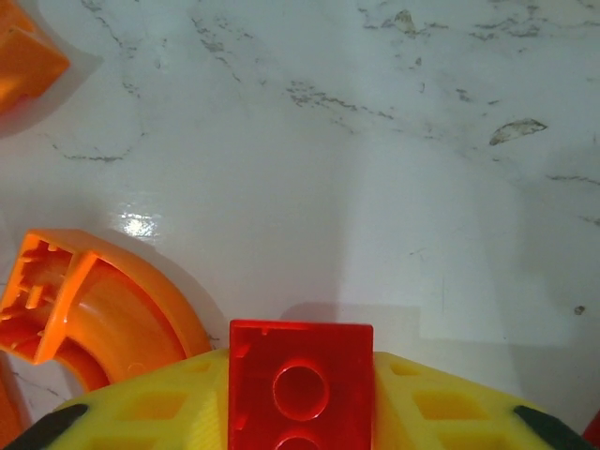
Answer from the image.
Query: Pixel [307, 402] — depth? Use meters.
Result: 0.081 m.
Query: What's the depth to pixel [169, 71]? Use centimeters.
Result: 10.8 cm.
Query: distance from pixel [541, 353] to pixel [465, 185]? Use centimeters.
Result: 4.9 cm.
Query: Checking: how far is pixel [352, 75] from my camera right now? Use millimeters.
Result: 102 mm.
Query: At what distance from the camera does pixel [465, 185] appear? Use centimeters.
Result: 9.9 cm.
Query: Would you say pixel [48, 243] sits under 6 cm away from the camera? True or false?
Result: False.
